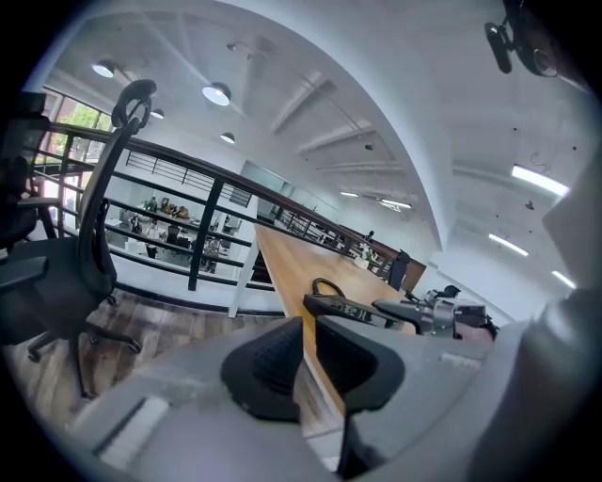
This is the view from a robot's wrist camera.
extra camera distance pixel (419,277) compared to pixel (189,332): 3.41 m.
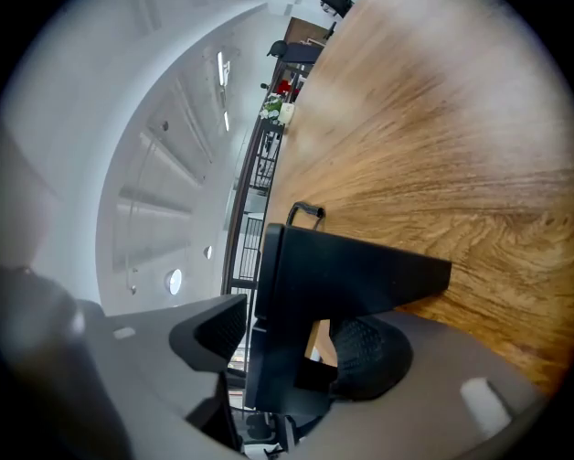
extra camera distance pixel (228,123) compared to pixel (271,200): 3.72 m.
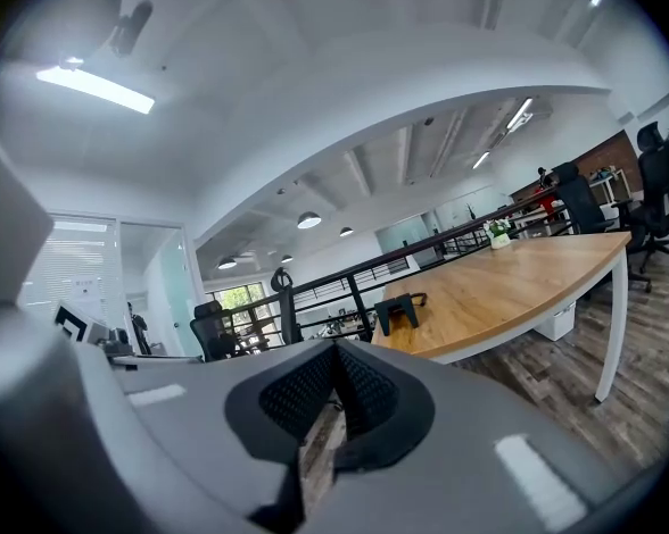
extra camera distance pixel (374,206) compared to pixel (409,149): 2.53 m.
